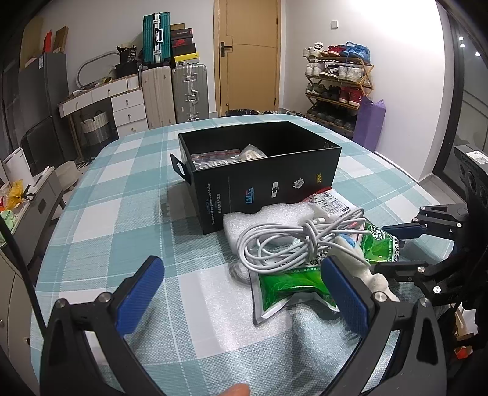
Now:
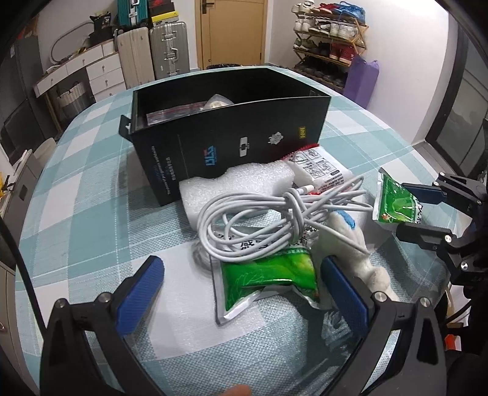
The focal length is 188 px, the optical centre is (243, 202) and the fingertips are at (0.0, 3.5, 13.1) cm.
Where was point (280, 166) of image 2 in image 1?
[303, 206]
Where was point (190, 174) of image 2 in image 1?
[232, 209]
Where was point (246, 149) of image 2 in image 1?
[276, 191]
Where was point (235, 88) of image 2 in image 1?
[262, 139]
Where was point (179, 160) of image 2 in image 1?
[226, 197]
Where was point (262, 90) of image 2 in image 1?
[284, 141]
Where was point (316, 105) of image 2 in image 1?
[329, 156]
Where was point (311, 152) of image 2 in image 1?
[326, 194]
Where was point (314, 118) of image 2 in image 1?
[328, 166]
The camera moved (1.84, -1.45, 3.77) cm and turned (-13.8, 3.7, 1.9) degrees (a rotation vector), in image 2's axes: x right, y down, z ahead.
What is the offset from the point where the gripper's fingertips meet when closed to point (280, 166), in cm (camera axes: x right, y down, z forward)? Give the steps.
Same point in image 1: (303, 206)
Lens distortion: too large to triangulate
Depth ≈ 15.4 cm
Right of the camera ≈ 3.2 cm
Down from the camera ≈ -3.0 cm
Offset = (right, down, depth) - fingertips = (3.2, -3.0, 15.4) - (0.0, 3.5, 13.1) = (3.2, -6.5, 2.3) cm
Between the fingers? no
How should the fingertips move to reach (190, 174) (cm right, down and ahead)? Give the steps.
Same point in image 1: (232, 209)
Lens distortion: small
With the camera's turn undone = (232, 209) rotated by (13.8, -3.7, -1.9) degrees = (219, 164)
Disparity in x = 219 - 190 = 29 px
Pixels from centre = 219 - 243 = -24 px
Depth = (focal length * move right - pixels from centre * move ahead) / disparity = (188 * 1.84 - (-24) * 3.77) / 29 = (345.92 - (-90.48)) / 29 = 436.4 / 29 = 15.0 cm
Right of the camera ≈ -4.4 cm
Down from the camera ≈ -2.3 cm
Offset = (right, down, depth) - fingertips = (-4.4, -2.3, 15.0) - (0.0, 3.5, 13.1) = (-4.4, -5.8, 1.9) cm
Between the fingers? no
